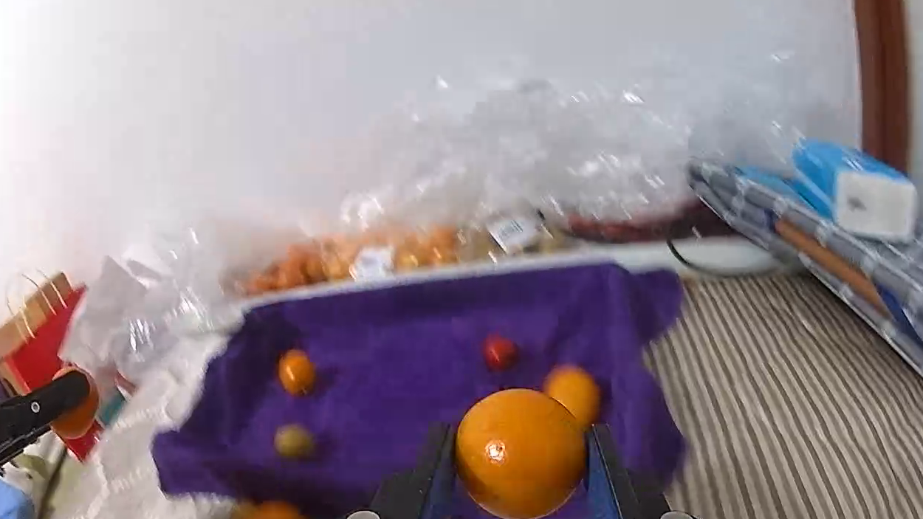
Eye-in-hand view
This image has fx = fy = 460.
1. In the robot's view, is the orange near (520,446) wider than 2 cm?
yep
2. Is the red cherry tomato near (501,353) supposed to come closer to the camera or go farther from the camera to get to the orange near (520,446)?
closer
